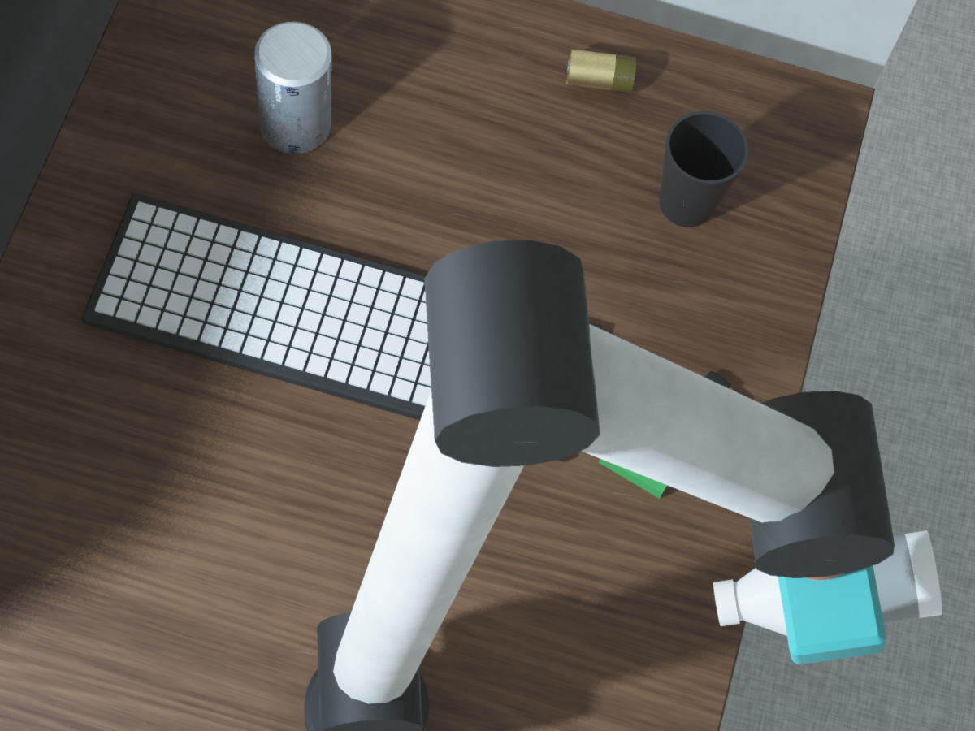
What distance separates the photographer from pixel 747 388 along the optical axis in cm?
164.8

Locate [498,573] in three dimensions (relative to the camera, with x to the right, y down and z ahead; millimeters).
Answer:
(9, 173, 1562)

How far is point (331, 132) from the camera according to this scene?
171.8 centimetres

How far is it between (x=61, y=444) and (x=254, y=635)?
0.235 m

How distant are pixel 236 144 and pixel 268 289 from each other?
0.520 ft

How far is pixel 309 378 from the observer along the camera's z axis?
160.3 centimetres

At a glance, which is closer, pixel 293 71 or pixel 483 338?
pixel 483 338

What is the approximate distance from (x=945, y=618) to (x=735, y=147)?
1.099 metres

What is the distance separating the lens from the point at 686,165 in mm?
1703

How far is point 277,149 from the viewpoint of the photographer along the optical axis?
1.700 m

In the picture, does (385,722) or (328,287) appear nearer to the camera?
(385,722)

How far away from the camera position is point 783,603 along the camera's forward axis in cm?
112.3

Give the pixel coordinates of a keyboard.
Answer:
[266,305]

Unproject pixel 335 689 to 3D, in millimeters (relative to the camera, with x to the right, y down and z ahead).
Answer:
(-111, 236, 1363)

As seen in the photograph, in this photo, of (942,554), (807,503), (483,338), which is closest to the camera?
(483,338)

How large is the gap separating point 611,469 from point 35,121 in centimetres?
64.3

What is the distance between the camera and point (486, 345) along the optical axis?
2.708 feet

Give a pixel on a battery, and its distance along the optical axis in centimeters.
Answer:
(601, 71), 173.2 centimeters

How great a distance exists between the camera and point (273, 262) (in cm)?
164.5
